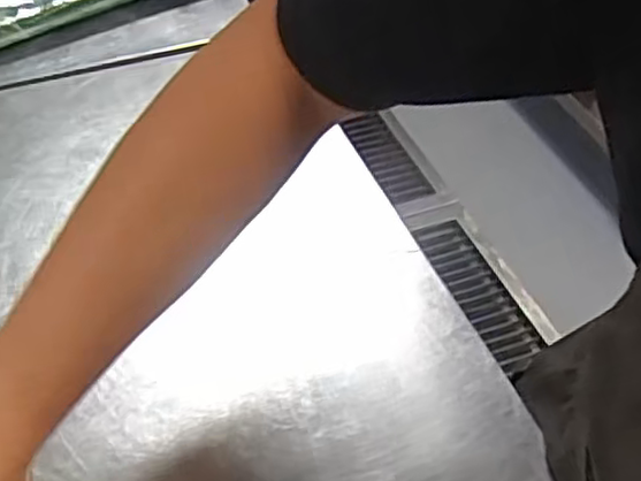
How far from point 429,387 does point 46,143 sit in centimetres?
36.9

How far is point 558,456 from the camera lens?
50.3 cm

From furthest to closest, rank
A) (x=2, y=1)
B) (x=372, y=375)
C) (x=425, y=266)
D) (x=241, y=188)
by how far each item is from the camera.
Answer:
(x=2, y=1)
(x=425, y=266)
(x=372, y=375)
(x=241, y=188)

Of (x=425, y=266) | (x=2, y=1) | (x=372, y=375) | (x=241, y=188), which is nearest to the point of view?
(x=241, y=188)

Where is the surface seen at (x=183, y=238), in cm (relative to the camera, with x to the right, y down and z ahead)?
(-6.9, -0.1, 38.0)

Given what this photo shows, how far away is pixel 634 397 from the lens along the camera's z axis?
1.145 ft

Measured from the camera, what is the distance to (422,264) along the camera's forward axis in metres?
0.59

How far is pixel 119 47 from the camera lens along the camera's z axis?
0.73 metres

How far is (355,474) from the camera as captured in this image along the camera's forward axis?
485 millimetres

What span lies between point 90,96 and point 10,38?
0.339 ft

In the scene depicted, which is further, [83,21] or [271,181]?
[83,21]

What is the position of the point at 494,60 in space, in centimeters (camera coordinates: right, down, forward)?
(7.8, -8.2, 35.7)

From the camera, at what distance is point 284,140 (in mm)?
399

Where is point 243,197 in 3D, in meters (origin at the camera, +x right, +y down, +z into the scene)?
(-0.041, -0.023, 0.395)

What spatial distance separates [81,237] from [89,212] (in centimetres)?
1.3

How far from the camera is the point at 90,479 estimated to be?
448 millimetres

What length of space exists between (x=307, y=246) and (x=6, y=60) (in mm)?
356

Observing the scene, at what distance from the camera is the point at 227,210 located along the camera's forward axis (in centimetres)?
39.1

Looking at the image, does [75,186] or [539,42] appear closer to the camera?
[539,42]

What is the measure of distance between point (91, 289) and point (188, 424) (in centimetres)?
16.6

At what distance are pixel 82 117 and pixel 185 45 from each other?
142 mm

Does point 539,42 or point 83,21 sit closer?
point 539,42

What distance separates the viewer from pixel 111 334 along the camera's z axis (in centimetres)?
36.4
